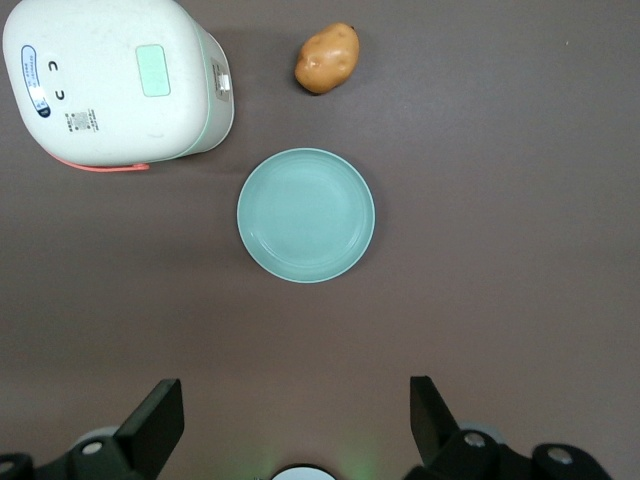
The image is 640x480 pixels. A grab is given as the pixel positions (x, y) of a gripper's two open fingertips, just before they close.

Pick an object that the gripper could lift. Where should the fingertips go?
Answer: [[309, 31], [346, 90]]

